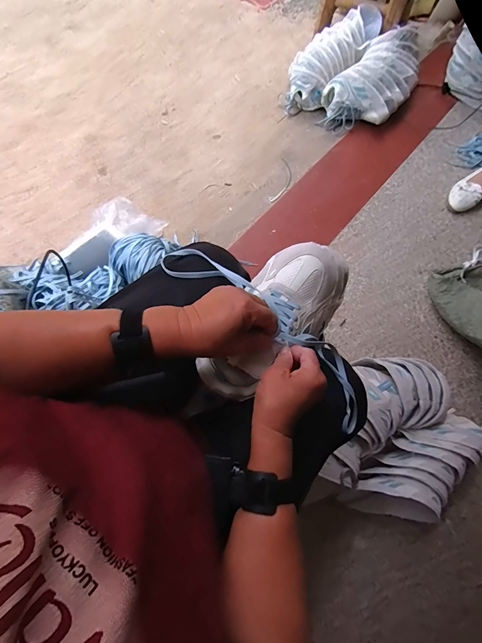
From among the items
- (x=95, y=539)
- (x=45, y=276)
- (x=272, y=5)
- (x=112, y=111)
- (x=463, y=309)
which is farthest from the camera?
(x=272, y=5)

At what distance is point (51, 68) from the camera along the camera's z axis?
1.20 metres

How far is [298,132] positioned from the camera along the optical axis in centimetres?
111.6

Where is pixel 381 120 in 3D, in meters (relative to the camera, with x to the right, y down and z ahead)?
(0.463, -0.663, 1.051)

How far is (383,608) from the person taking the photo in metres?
0.72

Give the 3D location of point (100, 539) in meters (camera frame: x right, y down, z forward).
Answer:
(-0.089, 0.138, 0.201)

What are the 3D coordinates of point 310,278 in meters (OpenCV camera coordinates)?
(0.091, -0.057, 0.421)

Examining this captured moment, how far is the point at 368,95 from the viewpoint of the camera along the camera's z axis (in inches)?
39.98

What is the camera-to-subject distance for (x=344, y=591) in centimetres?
72.7

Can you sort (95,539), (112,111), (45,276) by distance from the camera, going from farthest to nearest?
(112,111)
(45,276)
(95,539)

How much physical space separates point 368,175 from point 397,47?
0.42m

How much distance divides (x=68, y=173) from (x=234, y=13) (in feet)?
3.17

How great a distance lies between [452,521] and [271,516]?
78.3cm

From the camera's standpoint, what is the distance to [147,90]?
1.17 m

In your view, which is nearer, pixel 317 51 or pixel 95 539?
pixel 95 539

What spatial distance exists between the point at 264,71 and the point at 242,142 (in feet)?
1.19

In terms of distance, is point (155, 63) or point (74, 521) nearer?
point (74, 521)

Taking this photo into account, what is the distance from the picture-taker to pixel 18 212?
1.01 m

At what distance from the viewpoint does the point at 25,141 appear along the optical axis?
1.10 metres

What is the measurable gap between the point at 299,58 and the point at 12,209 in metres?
1.07

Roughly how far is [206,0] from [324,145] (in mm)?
869

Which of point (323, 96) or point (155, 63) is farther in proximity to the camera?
point (155, 63)

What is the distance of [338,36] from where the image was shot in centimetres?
105.8
